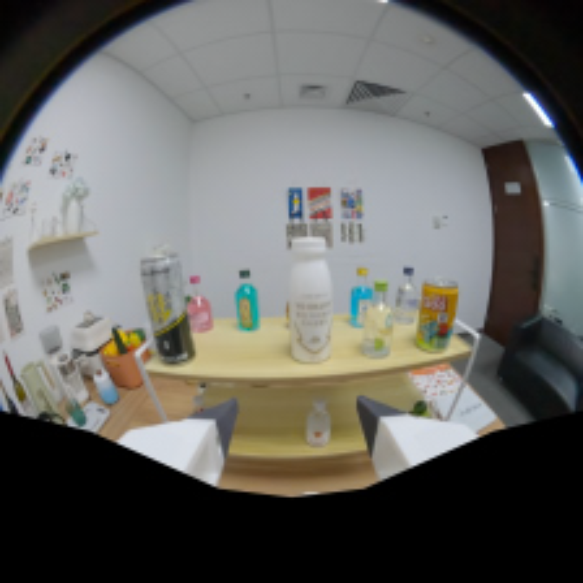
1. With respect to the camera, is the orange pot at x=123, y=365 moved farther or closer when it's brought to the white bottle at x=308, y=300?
Closer
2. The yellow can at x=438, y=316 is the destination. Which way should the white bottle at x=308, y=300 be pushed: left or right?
Right
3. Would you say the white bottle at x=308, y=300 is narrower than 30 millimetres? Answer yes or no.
No
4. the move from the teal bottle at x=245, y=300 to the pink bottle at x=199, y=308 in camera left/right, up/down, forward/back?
Left: 85 millimetres, down: 14 millimetres, forward: 7 millimetres
